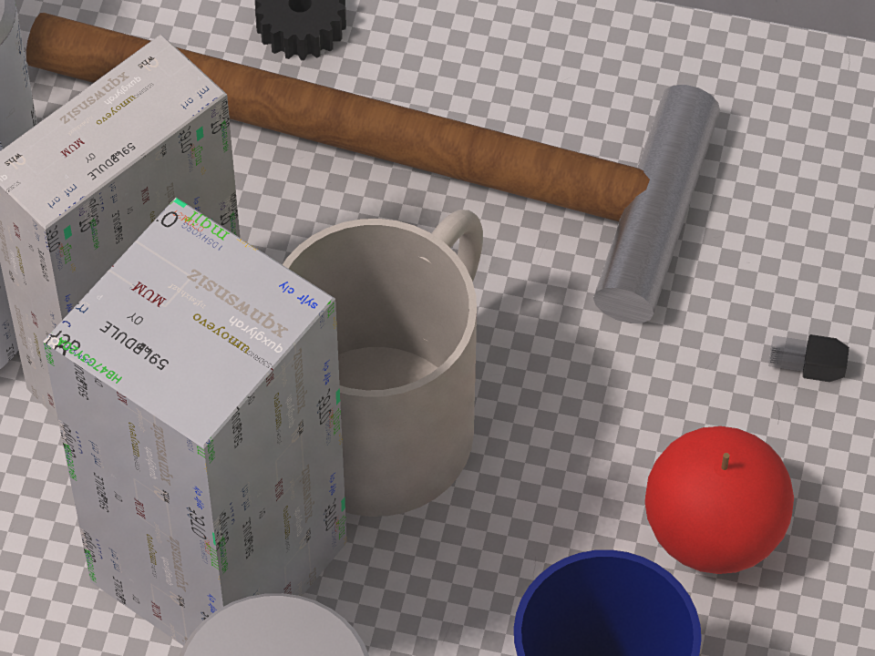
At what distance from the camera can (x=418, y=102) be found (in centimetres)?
149.2

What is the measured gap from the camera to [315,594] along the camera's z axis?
4.486ft

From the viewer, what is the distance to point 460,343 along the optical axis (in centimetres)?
131.0

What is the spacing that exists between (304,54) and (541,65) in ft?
0.35

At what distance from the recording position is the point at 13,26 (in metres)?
1.35

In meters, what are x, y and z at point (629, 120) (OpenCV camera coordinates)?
(0.086, -0.093, 1.487)

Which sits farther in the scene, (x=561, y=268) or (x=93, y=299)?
(x=561, y=268)

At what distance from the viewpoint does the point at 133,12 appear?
1.52 m

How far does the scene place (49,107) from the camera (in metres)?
1.49

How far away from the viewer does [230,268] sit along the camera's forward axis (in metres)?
1.22

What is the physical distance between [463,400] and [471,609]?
89mm

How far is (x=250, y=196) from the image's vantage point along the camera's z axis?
146.6 centimetres

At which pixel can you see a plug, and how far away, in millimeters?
(810, 356), 1410 millimeters

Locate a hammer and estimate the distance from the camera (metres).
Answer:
(458, 149), 1.451 metres

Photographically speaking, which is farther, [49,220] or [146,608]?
[146,608]

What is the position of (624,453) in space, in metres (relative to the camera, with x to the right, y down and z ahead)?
(0.079, 0.053, 1.401)

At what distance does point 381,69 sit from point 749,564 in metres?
0.30

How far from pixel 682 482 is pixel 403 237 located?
0.15 metres

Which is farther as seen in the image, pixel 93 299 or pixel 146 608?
pixel 146 608
